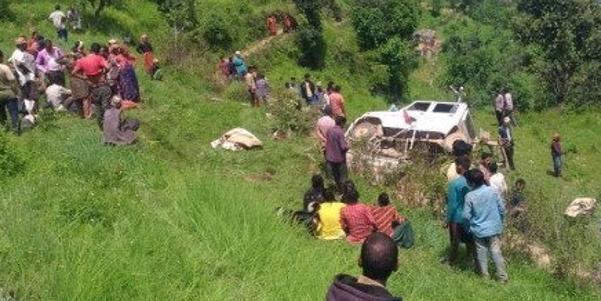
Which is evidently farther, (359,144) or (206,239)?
(359,144)

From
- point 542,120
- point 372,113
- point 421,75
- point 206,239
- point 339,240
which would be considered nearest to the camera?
point 206,239

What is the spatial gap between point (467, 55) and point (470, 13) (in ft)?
107

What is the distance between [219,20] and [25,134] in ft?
57.2

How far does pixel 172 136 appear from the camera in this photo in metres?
12.0

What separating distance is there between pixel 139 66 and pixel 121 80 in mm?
4625

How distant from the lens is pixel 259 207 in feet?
18.9

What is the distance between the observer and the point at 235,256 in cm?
491

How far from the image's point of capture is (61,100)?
11909 millimetres

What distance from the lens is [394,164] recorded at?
1148 cm

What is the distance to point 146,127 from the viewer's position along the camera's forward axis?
11765 mm

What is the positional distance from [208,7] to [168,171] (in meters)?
21.2

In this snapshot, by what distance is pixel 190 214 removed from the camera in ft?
18.1

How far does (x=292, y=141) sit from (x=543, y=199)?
578cm

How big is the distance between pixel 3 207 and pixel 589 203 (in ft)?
38.5

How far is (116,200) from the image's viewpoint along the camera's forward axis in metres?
5.74

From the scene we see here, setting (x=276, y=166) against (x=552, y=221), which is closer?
(x=552, y=221)

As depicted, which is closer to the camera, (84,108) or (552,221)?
(552,221)

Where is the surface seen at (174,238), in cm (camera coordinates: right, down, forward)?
(-101, 70, 488)

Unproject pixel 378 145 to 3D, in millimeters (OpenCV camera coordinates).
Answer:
(1549, -94, 12179)

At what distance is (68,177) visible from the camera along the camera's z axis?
6.83 metres

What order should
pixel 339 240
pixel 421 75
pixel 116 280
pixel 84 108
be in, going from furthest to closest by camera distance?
pixel 421 75 → pixel 84 108 → pixel 339 240 → pixel 116 280

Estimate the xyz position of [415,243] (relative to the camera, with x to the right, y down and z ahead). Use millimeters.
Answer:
(1659, 1341, 8780)
